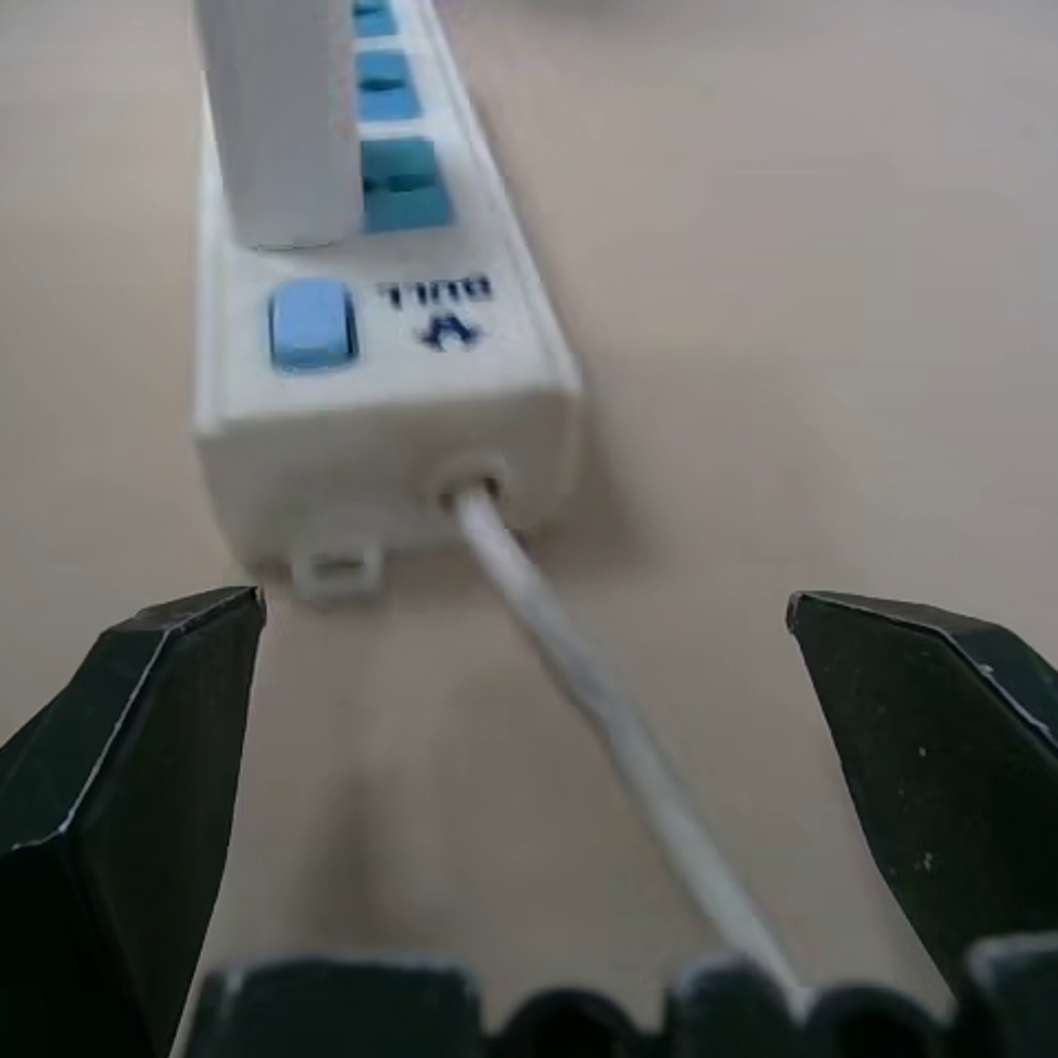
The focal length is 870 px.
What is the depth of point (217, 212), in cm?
15.4
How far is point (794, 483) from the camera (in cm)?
16.5
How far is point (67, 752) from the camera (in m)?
0.062
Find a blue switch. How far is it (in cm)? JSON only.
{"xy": [314, 322], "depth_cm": 13.1}
